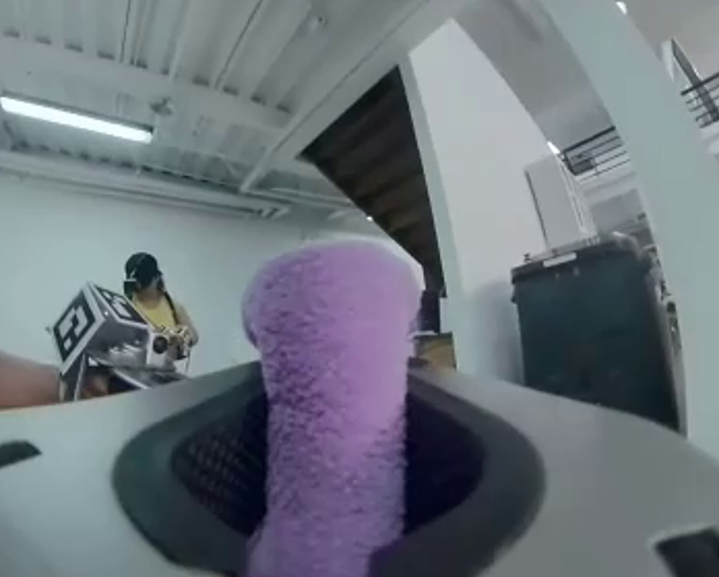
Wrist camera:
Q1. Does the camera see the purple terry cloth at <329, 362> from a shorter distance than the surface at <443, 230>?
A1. yep

